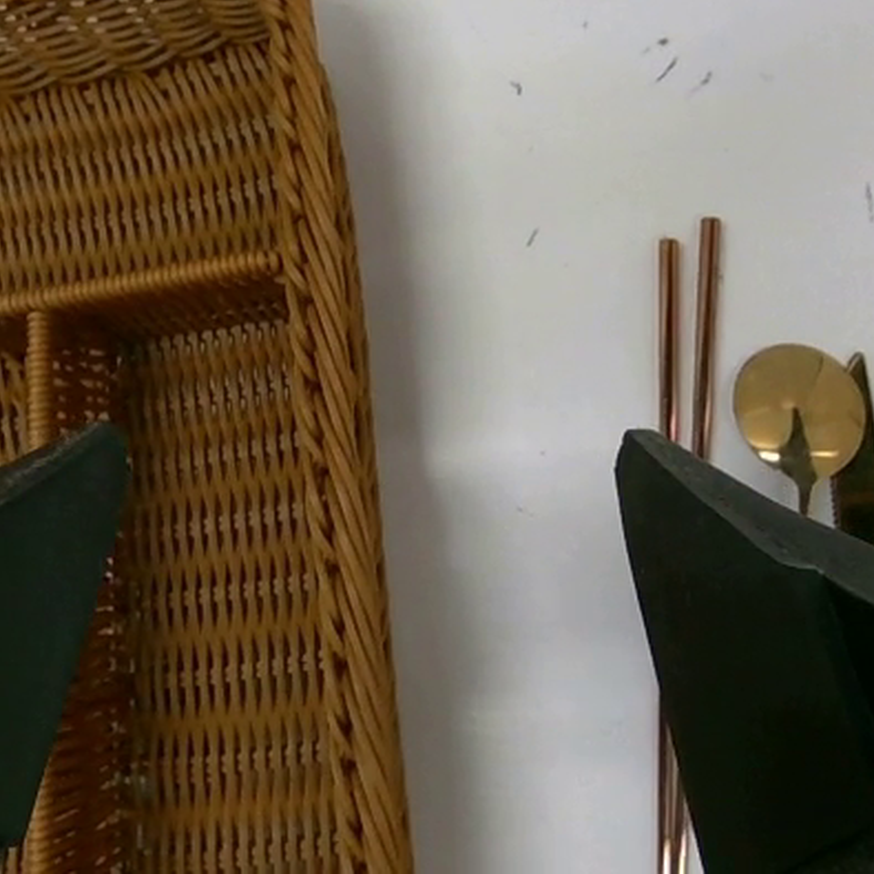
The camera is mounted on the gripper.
### If the robot kept only the right half of the image, would the part of the brown wicker tray at (x=5, y=204) still be visible?
A: no
B: yes
A

### Suppose the brown wicker tray at (x=5, y=204) gets nudged to the right in the picture; would it end up more centred?
A: no
B: yes
B

